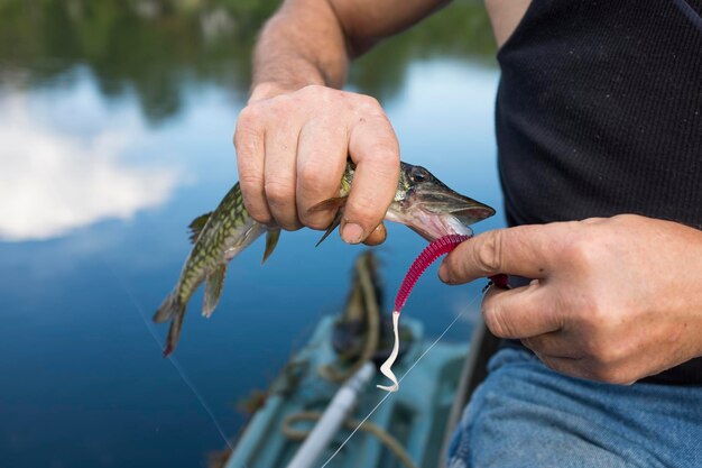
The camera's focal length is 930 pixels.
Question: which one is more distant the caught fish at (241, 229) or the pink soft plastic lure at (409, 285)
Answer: caught fish

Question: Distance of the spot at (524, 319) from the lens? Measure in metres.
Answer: 0.421

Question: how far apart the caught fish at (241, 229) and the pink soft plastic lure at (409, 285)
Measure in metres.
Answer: 0.132

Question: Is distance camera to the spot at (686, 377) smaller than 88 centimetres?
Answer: Yes

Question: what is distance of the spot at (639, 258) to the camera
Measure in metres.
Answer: 0.409

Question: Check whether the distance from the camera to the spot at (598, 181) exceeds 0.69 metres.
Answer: No

